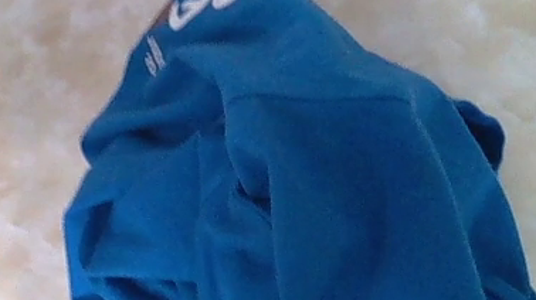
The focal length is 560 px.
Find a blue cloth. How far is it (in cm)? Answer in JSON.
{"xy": [288, 207], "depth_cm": 17.2}
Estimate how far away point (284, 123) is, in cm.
18.6
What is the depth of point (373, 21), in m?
0.33
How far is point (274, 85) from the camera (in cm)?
19.8
